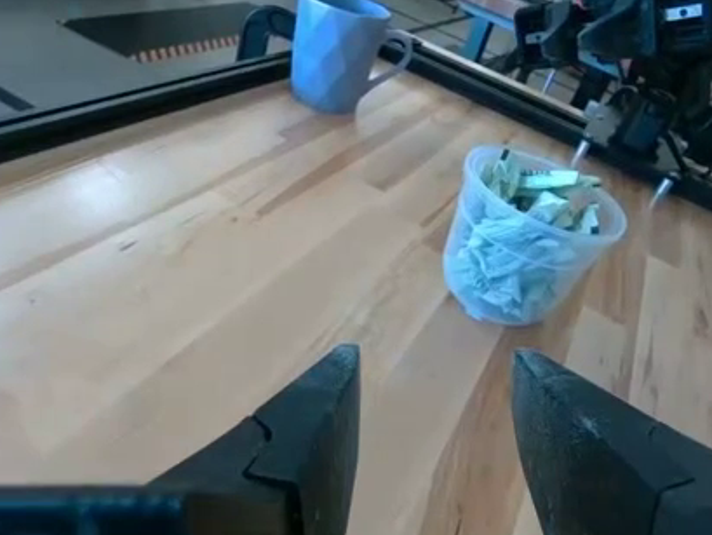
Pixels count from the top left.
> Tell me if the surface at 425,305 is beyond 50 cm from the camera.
no
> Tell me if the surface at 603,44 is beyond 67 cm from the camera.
no
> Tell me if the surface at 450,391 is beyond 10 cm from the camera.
yes
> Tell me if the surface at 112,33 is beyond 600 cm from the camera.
no
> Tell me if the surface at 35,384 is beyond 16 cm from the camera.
yes
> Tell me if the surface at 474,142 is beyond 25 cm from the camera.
yes
